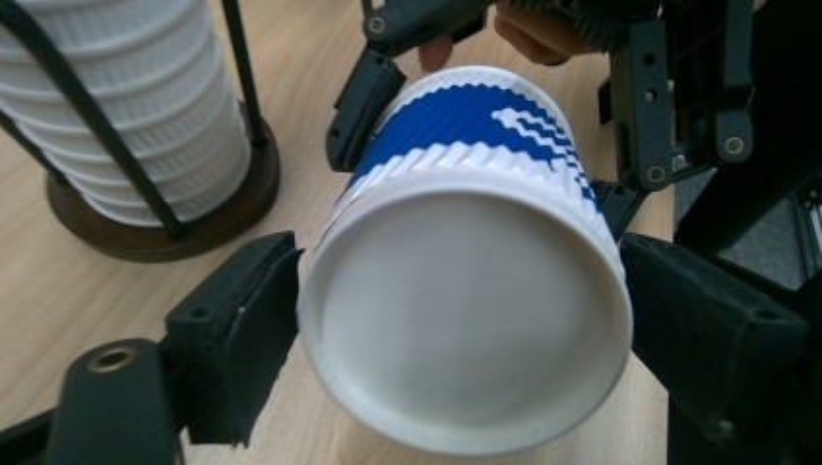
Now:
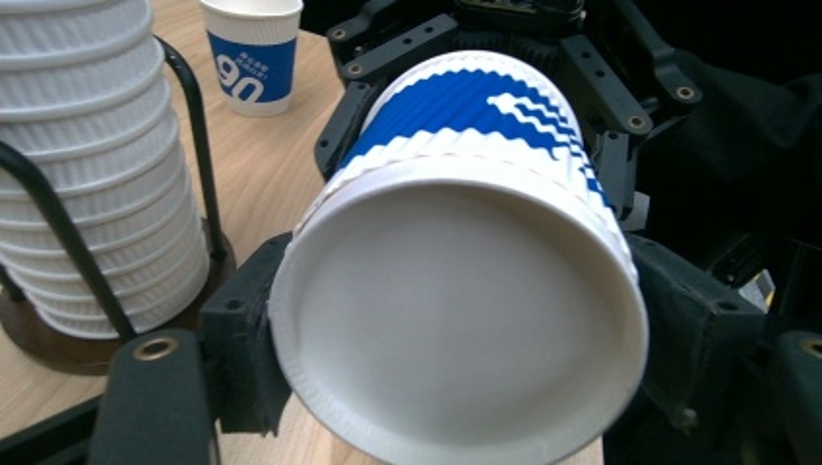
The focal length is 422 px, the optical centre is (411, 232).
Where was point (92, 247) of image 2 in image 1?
[118, 125]
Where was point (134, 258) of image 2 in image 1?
[166, 139]
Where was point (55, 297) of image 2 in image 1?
[94, 181]
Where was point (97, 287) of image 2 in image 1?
[133, 174]
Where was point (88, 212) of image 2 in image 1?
[106, 82]
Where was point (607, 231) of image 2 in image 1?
on the gripper
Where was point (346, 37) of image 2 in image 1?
out of view
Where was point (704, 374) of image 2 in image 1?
on the gripper
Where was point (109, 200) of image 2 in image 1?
[128, 69]
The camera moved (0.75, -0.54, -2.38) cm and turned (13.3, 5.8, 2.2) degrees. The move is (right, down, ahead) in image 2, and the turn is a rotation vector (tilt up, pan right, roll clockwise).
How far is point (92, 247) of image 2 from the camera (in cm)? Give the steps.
Same point in image 1: (118, 125)
Lens distortion: small
Corrected for the turn = (118, 125) rotated by (-13.3, -5.8, -2.2) degrees = (57, 233)
Disparity in x = 57 − 92 = -35 px
Pixels from centre = 57 − 411 = -354 px
Depth = (focal length × move right − pixels from centre × move ahead) / disparity = (422 × 0.75 − (-354) × (-2.38)) / (-35) = (316.5 − 842.52) / (-35) = -526.02 / (-35) = 15.0 cm
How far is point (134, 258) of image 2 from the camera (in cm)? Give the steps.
Same point in image 1: (166, 139)
Lens distortion: small
Corrected for the turn = (166, 139) rotated by (-13.3, -5.8, -2.2) degrees = (110, 246)
Disparity in x = 110 − 134 = -24 px
Pixels from centre = 110 − 411 = -301 px
Depth = (focal length × move right − pixels from centre × move ahead) / disparity = (422 × 0.75 − (-301) × (-2.38)) / (-24) = (316.5 − 716.38) / (-24) = -399.88 / (-24) = 16.7 cm
